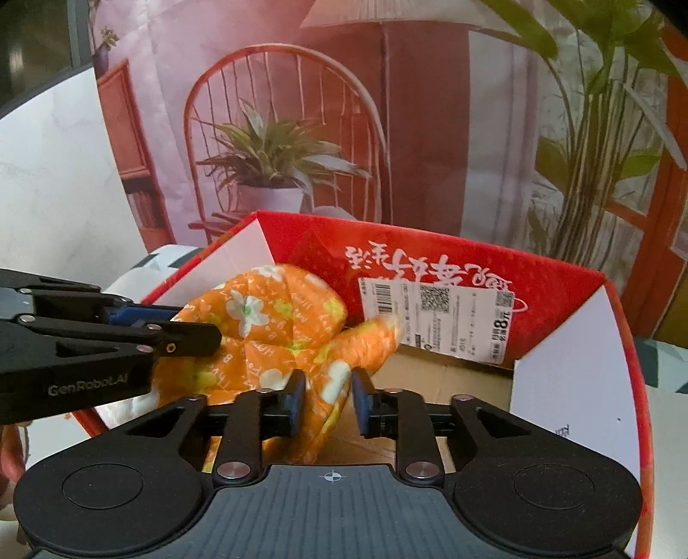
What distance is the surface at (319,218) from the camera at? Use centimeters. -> I'd estimate 25.6 cm.
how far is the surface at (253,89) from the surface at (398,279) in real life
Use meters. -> Straight line: 0.406 m.
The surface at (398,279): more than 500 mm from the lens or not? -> no
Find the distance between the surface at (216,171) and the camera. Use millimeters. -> It's about 567 mm away.
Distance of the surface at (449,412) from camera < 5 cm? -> no
